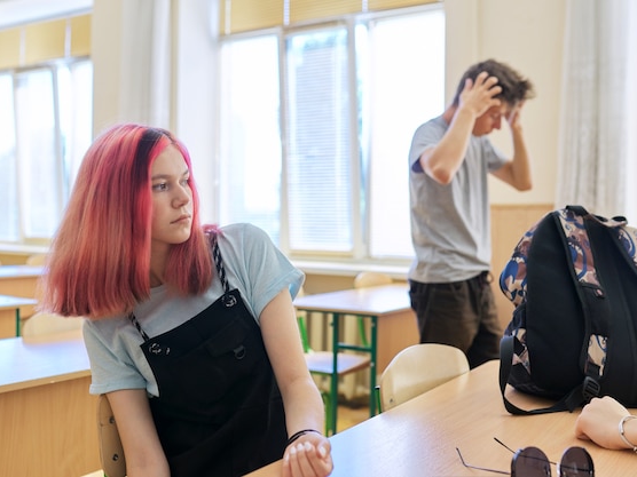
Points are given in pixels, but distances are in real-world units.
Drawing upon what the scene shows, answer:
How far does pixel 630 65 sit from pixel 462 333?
2.17 meters

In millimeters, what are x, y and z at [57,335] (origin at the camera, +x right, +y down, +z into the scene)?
(-964, 360, 2625)

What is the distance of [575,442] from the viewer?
4.15ft

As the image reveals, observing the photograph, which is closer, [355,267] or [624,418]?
[624,418]

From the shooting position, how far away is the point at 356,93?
190 inches

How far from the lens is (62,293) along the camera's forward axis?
1.32 meters

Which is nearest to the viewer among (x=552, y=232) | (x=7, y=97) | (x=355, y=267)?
(x=552, y=232)

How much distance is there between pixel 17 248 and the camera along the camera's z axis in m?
6.72

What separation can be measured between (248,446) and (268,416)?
0.07 meters

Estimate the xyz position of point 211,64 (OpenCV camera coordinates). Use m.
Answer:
(-0.84, -1.36, 5.57)

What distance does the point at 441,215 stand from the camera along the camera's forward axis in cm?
242

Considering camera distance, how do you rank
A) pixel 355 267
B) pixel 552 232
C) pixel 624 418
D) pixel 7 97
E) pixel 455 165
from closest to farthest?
pixel 624 418 < pixel 552 232 < pixel 455 165 < pixel 355 267 < pixel 7 97

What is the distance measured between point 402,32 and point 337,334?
2312 millimetres

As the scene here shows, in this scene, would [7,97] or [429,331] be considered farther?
[7,97]

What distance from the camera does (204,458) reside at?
1.37m

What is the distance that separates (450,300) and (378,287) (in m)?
1.78

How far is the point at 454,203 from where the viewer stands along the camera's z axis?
7.84 feet

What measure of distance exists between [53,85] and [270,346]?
6.23 m

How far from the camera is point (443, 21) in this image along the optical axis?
4.35m

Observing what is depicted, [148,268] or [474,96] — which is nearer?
[148,268]

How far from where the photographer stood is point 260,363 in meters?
1.40

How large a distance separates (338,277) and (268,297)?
11.3ft

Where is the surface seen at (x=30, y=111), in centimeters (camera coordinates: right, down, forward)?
(-287, -127, 708)
